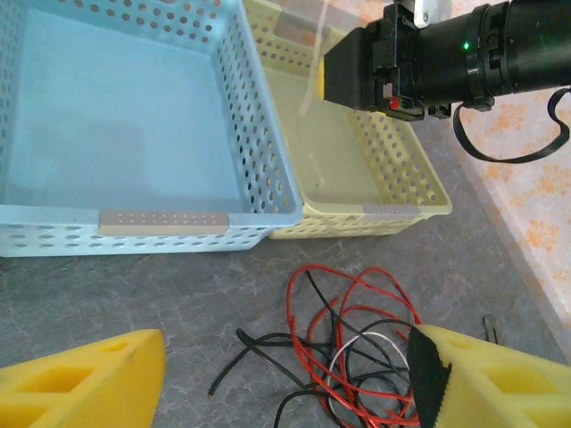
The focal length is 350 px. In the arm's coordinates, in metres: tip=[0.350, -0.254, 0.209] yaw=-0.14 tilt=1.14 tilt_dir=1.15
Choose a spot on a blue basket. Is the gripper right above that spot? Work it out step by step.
Blue basket: at (161, 223)
Spot straight below the gripper: (138, 411)
Offset right in the picture ≈ -0.025 m (measured parallel to the ground, though from here the point appears right of the landing spot)
Offset up in the picture ≈ 0.092 m
Picture right, in the arm's axes = (cos(yaw), sin(yaw)) = (cos(-0.14), sin(-0.14)) = (0.990, -0.140)
Picture up, in the arm's axes = (-sin(yaw), cos(yaw)) = (0.140, 0.990)
Move = offset right × picture right + offset up × picture up = -0.025 × (0.990, -0.140) + 0.092 × (0.140, 0.990) = (-0.012, 0.095) m
Target = tip + move = (0.350, -0.254) + (-0.012, 0.095) = (0.338, -0.159) m
Distance to move = √((-0.012)² + 0.095²) = 0.096 m
Lined up (within 0.02 m)? 0.096 ≥ 0.02, so no
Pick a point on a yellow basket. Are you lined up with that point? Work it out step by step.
Yellow basket: at (393, 211)
Spot straight below the gripper: (138, 411)
Offset right in the picture ≈ 0.176 m
Offset up in the picture ≈ 0.167 m
Picture right, in the arm's axes = (cos(yaw), sin(yaw)) = (cos(-0.14), sin(-0.14)) = (0.990, -0.140)
Picture up, in the arm's axes = (-sin(yaw), cos(yaw)) = (0.140, 0.990)
Move = offset right × picture right + offset up × picture up = 0.176 × (0.990, -0.140) + 0.167 × (0.140, 0.990) = (0.198, 0.141) m
Target = tip + move = (0.350, -0.254) + (0.198, 0.141) = (0.548, -0.113) m
Distance to move = √(0.198² + 0.141²) = 0.243 m
Lined up (within 0.02 m)? 0.243 ≥ 0.02, so no
